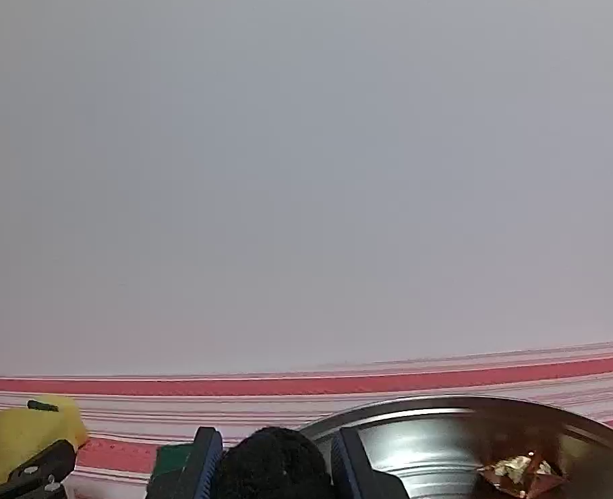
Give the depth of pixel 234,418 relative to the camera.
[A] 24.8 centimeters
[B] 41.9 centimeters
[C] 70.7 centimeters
B

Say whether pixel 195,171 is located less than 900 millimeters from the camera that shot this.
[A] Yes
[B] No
A

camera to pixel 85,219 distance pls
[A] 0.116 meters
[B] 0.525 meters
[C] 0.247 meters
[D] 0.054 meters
B

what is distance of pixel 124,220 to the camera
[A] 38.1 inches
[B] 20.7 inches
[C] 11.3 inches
B

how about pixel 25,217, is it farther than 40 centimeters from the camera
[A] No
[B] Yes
B

